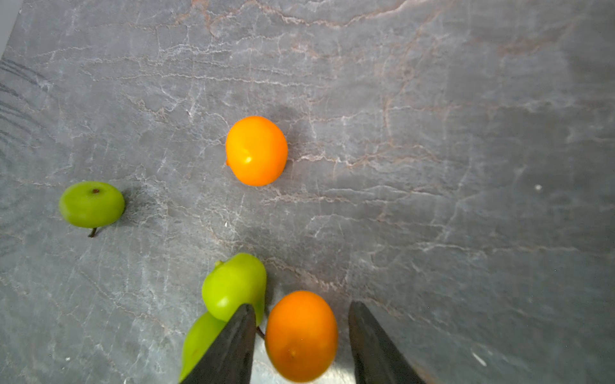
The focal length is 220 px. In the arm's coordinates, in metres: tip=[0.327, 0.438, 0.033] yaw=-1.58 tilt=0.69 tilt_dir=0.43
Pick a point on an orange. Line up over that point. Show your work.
Orange: at (302, 325)
Where the gripper would land: (298, 313)
Gap right in the image ≈ 0.004 m
Gap up in the image ≈ -0.001 m
Image right, in the arm's axes = (cos(yaw), sin(yaw)) = (cos(-1.58), sin(-1.58)) = (-0.009, -1.000)
Image up, in the arm's axes = (-sin(yaw), cos(yaw)) = (1.000, -0.009)
Move = gap right · image right + gap up · image up = 0.004 · (-0.009, -1.000) + (-0.001) · (1.000, -0.009) = (-0.001, -0.004) m
New position = tip + move = (0.327, 0.438) + (-0.001, -0.004) = (0.326, 0.434) m
Distance to move = √((-0.001)² + (-0.004)²) = 0.004 m
Lined up before the move (within 0.02 m)? 0.004 < 0.02, so yes
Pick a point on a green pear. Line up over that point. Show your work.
Green pear: at (235, 283)
Where the gripper would land: (298, 313)
Gap right in the image ≈ -0.029 m
Gap up in the image ≈ 0.012 m
Image right, in the arm's axes = (cos(yaw), sin(yaw)) = (cos(-1.58), sin(-1.58)) = (-0.009, -1.000)
Image up, in the arm's axes = (-sin(yaw), cos(yaw)) = (1.000, -0.009)
Move = gap right · image right + gap up · image up = -0.029 · (-0.009, -1.000) + 0.012 · (1.000, -0.009) = (0.012, 0.029) m
New position = tip + move = (0.327, 0.438) + (0.012, 0.029) = (0.339, 0.467) m
Distance to move = √(0.012² + 0.029²) = 0.031 m
Lined up before the move (within 0.02 m)? 0.031 ≥ 0.02, so no
